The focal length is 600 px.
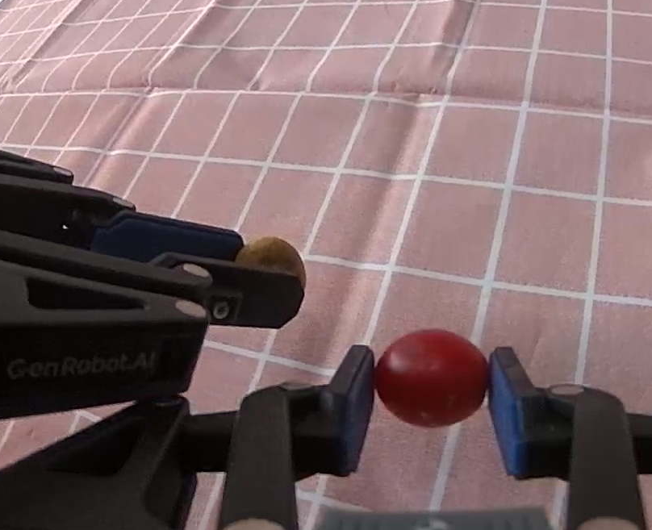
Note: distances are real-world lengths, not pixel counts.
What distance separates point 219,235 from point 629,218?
0.157 meters

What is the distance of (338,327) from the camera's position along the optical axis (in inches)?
9.13

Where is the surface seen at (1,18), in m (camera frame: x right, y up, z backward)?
(-0.363, 0.250, -0.547)

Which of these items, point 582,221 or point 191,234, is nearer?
point 191,234

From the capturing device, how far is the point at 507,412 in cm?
10.6

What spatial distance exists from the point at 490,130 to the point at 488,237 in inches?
2.33

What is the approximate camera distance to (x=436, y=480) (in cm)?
19.0

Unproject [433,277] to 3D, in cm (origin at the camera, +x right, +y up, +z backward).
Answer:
(4.2, -0.5, -23.2)

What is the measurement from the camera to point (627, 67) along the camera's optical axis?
26.2cm

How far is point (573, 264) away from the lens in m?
0.217

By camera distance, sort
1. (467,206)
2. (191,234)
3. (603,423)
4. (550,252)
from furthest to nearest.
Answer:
(467,206), (550,252), (191,234), (603,423)

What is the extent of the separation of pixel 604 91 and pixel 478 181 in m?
0.080

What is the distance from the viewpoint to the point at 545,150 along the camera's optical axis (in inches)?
9.79

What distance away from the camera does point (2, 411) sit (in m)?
0.088

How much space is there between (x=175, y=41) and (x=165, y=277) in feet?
0.988

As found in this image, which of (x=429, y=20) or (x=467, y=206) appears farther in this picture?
(x=429, y=20)

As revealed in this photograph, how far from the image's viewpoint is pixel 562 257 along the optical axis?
0.220m

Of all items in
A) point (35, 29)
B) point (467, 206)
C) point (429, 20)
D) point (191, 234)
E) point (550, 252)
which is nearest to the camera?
point (191, 234)

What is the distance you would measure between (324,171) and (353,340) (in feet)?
0.292

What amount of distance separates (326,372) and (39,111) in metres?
0.306

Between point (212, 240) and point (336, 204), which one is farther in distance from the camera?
point (336, 204)

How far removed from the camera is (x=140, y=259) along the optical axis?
0.182 metres

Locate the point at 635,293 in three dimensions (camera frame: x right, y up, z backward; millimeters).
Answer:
(113, -12, -202)
